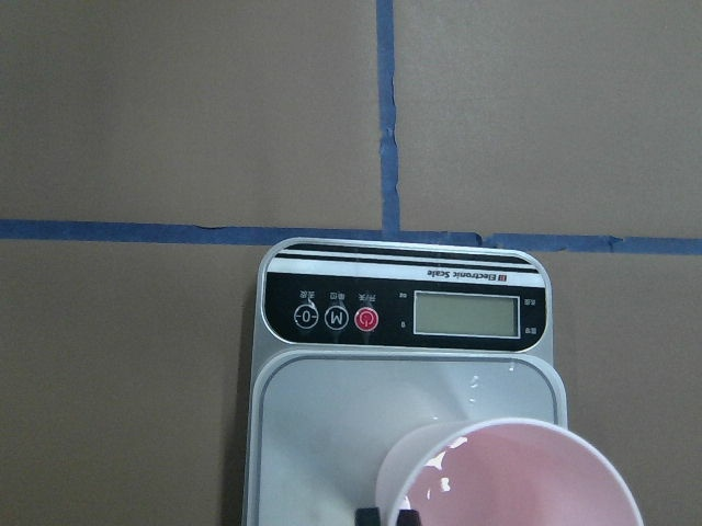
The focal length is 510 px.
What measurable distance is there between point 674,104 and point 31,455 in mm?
399

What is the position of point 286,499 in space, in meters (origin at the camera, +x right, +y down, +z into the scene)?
(-0.029, 0.106, 0.231)

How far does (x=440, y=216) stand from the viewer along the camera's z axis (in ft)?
0.921

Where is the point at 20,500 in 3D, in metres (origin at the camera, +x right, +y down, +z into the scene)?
(-0.155, 0.110, 0.238)

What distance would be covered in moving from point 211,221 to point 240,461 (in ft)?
0.400

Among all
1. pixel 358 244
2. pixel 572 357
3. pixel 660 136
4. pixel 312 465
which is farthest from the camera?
pixel 660 136

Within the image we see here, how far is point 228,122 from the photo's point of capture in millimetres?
276

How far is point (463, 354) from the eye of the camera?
247 mm

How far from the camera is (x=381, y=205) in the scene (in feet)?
0.912

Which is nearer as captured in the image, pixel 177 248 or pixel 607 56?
pixel 177 248

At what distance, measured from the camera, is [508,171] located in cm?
28.9

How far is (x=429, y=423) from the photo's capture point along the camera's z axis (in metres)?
0.239

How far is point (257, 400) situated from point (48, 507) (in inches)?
4.40

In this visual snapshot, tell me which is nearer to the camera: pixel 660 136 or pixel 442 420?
pixel 442 420

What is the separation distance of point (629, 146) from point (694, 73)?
68mm

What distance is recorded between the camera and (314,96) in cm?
28.3

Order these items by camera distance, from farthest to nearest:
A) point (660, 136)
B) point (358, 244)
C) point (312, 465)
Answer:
point (660, 136)
point (358, 244)
point (312, 465)

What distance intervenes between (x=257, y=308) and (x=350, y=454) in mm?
81

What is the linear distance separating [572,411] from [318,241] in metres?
0.163

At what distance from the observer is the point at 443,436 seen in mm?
196

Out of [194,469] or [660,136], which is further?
[660,136]

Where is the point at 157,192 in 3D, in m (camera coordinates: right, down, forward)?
(-0.101, -0.038, 0.266)

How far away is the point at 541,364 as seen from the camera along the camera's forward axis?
0.251m
